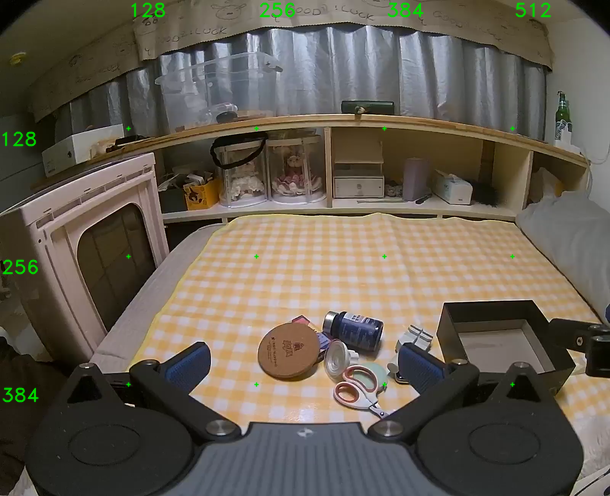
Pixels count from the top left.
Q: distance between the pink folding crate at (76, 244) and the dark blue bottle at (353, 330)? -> 50.7 cm
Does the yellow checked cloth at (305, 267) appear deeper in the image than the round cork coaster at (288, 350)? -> Yes
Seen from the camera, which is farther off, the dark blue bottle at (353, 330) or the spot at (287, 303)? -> The spot at (287, 303)
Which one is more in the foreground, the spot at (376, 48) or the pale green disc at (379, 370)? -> The pale green disc at (379, 370)
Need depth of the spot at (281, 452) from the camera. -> 5.3 cm
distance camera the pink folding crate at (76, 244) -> 39.1 cm
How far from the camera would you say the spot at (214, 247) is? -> 70.6 cm
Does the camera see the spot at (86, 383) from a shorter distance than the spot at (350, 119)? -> Yes
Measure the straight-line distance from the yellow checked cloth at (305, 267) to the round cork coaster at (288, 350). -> 25.1 cm
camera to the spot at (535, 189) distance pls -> 80.8 cm
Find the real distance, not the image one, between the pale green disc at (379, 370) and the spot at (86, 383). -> 38.0 cm
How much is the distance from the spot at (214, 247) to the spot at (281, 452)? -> 70.0 cm
